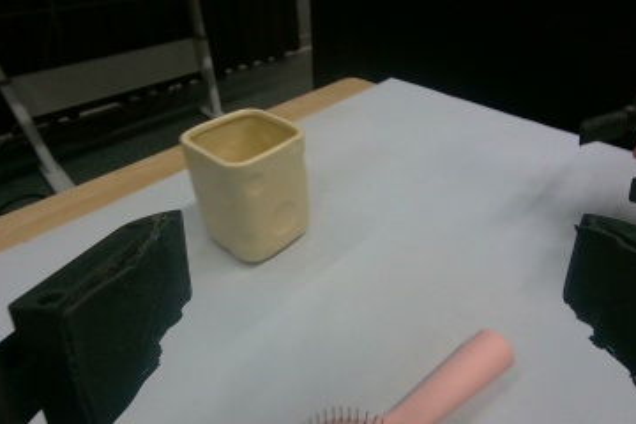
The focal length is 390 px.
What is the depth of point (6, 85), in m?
1.294
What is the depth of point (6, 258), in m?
0.356
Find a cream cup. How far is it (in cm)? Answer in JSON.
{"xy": [248, 182], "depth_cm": 29.0}
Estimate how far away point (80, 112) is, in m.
1.821
